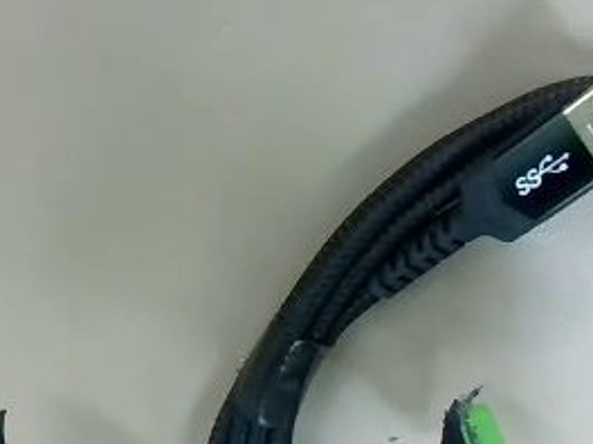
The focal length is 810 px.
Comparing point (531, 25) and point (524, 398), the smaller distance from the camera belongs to point (531, 25).
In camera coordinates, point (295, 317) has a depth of 0.147 m.
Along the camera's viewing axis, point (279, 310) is 0.149 m out.
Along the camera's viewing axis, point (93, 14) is 0.138 m out.
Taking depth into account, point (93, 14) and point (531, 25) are 0.079 m apart.
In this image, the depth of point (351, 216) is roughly 0.146 m.
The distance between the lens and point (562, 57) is 0.144 m.
